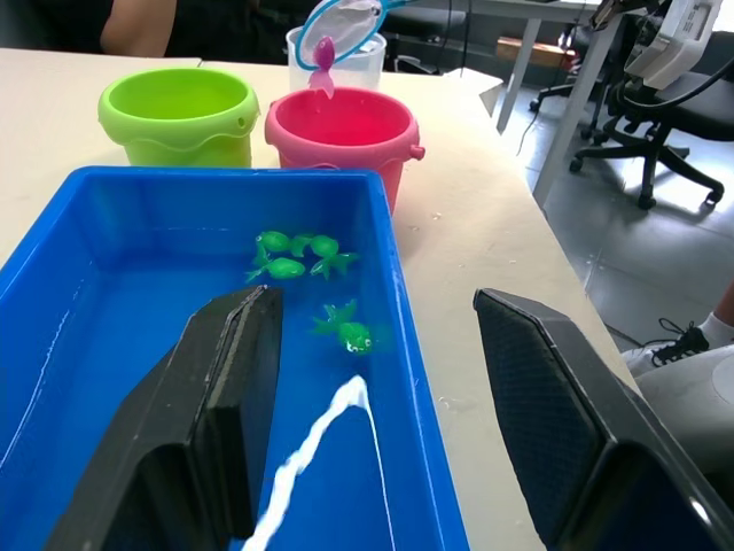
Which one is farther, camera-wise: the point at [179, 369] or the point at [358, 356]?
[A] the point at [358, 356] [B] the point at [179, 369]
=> [A] the point at [358, 356]
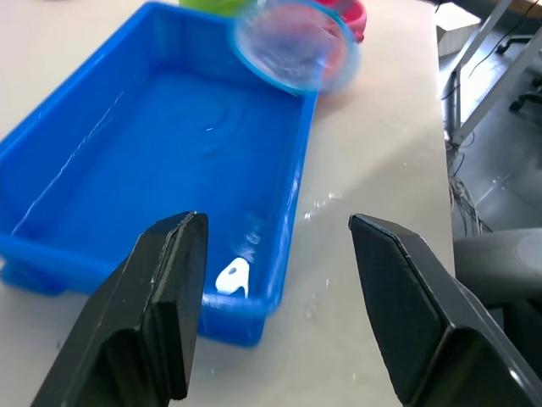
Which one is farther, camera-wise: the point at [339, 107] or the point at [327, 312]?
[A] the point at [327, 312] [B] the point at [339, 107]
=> [B] the point at [339, 107]
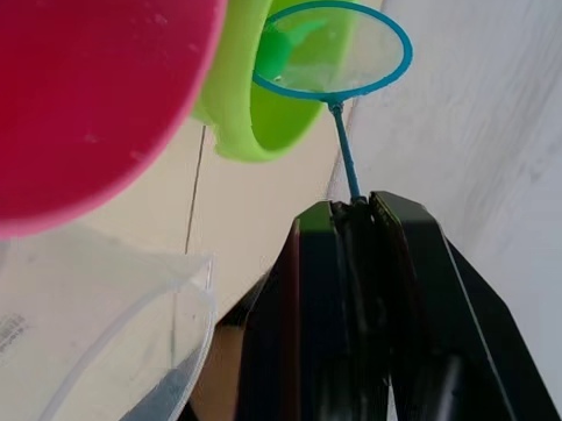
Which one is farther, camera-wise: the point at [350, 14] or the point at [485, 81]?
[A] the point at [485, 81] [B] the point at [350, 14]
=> [A] the point at [485, 81]
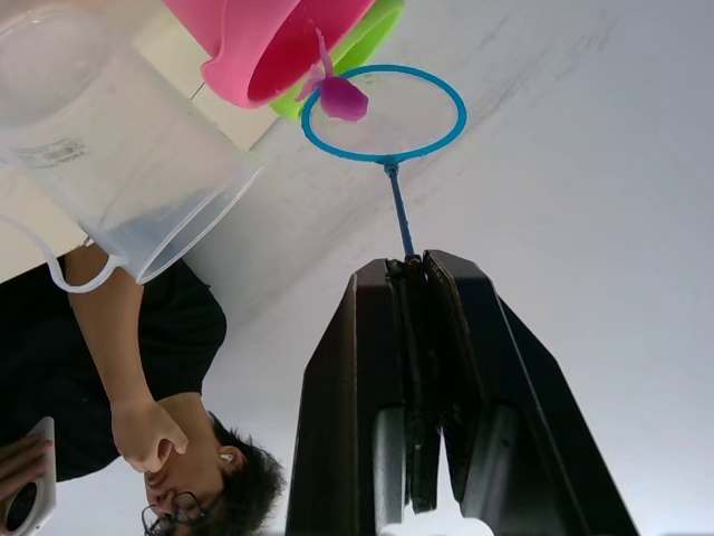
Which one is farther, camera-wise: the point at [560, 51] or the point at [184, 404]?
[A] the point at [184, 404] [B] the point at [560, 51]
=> [A] the point at [184, 404]
